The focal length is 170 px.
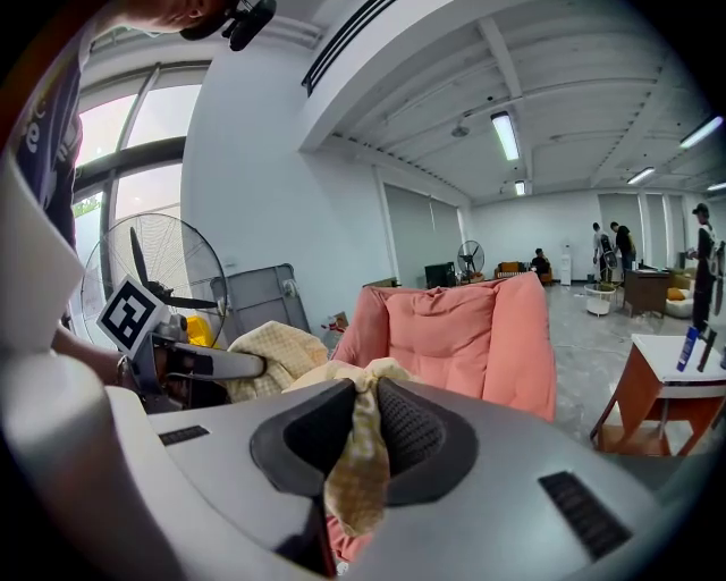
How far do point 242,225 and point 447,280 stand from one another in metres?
3.049

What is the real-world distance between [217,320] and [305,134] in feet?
6.490

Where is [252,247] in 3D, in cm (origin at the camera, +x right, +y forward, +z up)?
(-102.5, 137.5, 38.8)

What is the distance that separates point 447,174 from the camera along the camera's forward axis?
3.164 m

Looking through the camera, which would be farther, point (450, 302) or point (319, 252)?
point (319, 252)

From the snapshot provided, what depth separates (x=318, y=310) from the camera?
1.805m

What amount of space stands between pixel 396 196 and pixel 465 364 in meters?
3.065

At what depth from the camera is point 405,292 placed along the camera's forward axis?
652 mm

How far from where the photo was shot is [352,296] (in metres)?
2.091

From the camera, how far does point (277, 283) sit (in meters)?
1.370

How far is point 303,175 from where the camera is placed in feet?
5.385

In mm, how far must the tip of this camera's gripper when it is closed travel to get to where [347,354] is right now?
528

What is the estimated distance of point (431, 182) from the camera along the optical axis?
10.576 feet

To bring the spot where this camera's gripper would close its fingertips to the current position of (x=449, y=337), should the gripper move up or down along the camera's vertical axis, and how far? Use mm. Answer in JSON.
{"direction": "down", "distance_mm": 95}

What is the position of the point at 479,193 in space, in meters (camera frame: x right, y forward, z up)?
(3.324, 4.091, 2.841)

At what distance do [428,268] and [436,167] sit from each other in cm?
208.2

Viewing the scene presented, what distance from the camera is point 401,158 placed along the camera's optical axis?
250.7cm

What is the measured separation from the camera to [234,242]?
4.173 ft

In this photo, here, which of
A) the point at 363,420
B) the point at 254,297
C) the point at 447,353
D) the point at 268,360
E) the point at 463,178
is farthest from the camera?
the point at 463,178

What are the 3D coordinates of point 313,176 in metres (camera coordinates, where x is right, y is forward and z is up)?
(-0.593, 1.718, 1.310)

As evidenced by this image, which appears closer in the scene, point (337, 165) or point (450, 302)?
point (450, 302)

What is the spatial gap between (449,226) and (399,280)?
2805mm

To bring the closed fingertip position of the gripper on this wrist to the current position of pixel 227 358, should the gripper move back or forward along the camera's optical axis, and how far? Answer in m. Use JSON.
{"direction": "forward", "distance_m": 0.032}

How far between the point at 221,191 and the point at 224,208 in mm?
172

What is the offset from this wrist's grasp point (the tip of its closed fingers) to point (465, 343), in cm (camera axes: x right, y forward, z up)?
(31.3, 36.4, -10.8)

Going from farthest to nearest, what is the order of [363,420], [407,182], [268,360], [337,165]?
[407,182], [337,165], [268,360], [363,420]
